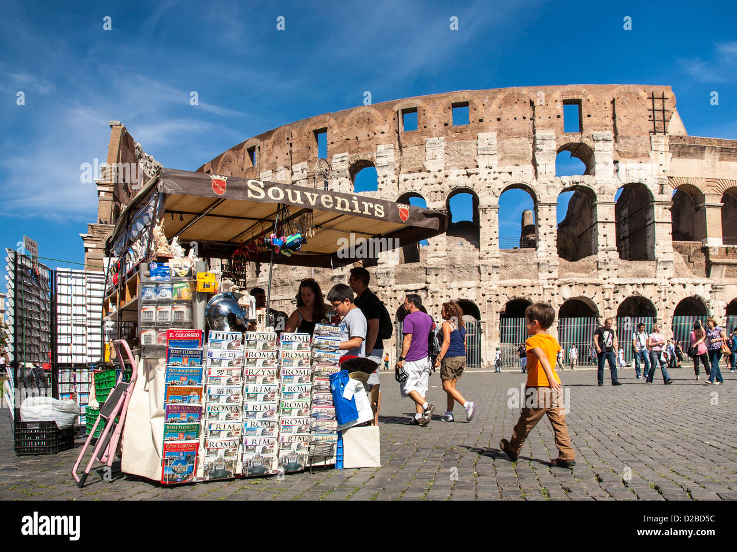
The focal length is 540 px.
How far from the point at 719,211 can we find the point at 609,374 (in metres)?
11.4

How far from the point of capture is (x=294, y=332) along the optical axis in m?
4.92

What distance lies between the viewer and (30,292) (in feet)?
22.1

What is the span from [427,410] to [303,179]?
68.4ft

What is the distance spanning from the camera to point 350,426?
15.7ft

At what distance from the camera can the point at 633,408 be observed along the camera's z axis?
27.4 ft

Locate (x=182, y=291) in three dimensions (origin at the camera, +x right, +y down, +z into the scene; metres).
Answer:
(-1.54, 0.13, 4.48)

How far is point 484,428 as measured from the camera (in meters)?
6.80

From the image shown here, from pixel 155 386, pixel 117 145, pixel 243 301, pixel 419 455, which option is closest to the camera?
pixel 155 386

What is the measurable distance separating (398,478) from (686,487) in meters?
2.09

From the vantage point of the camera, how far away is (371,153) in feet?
83.1

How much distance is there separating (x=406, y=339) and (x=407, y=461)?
267 centimetres

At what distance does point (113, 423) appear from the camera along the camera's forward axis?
4.55 m

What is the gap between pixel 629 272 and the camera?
23117 mm

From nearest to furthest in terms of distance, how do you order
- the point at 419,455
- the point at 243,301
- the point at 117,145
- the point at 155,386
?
1. the point at 155,386
2. the point at 419,455
3. the point at 243,301
4. the point at 117,145

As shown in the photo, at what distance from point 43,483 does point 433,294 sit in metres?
20.0

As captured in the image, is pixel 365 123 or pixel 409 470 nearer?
pixel 409 470

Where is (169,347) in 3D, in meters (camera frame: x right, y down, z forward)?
(-1.51, 0.55, 4.09)

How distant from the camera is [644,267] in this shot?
76.0ft

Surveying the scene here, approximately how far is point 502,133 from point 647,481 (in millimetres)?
21758

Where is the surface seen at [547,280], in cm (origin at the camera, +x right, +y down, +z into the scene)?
(763, 18, 2297)

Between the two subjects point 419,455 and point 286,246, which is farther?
point 286,246

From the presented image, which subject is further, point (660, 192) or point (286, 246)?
point (660, 192)
